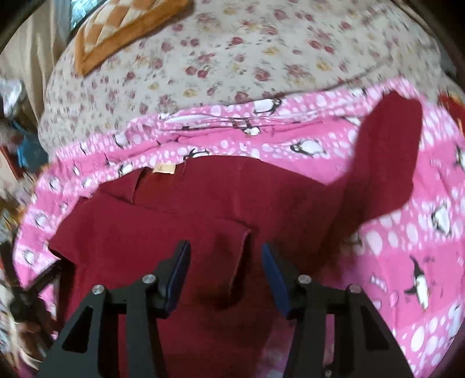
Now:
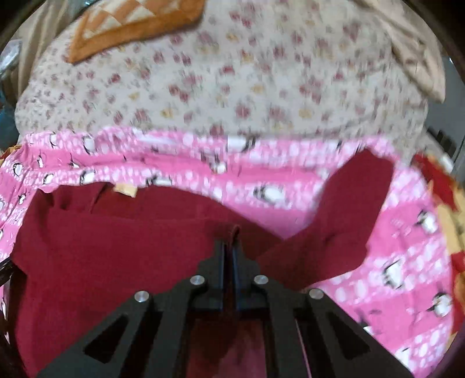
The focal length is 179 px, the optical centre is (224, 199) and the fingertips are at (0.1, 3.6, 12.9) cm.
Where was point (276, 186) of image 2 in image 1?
[312, 138]
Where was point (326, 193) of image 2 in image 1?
[362, 139]
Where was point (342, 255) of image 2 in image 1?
[388, 197]
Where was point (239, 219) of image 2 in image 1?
[282, 173]
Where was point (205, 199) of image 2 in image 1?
[242, 159]
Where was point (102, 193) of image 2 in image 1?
[142, 177]
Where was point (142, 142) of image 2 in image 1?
[172, 123]
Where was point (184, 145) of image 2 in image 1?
[214, 116]
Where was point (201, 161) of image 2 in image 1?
[233, 127]
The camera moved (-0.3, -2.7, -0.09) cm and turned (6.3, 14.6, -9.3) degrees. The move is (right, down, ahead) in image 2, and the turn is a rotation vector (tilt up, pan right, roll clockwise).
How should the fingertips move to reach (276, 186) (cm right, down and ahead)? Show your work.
Match in image 1: (312, 138)
Lens distortion: too large to triangulate
Depth by eye: about 28.6 cm
Right of the camera: about 8.7 cm
Down from the camera: about -2.0 cm
Offset = (right, down, depth) - fingertips = (8.7, -2.0, 28.6) - (0.1, 3.6, 12.9) = (8.6, -5.6, 15.7) cm
Between the fingers? no
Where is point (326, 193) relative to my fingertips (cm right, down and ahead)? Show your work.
Match in image 1: (362, 139)
Lens distortion: too large to triangulate
Depth by eye: about 21.9 cm
Right of the camera: about 14.2 cm
Down from the camera: about -0.8 cm
Offset = (right, down, depth) - fingertips = (14.2, -0.8, 21.9) - (0.1, 3.6, 12.9) = (14.1, -4.4, 9.0) cm
Between the fingers? no
